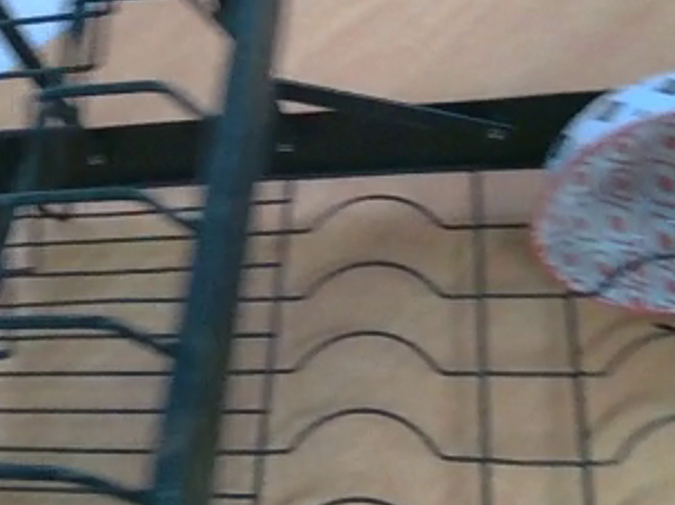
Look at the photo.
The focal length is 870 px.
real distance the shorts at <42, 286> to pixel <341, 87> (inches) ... not visible
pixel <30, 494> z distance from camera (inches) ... 15.5
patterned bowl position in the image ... <667, 187>
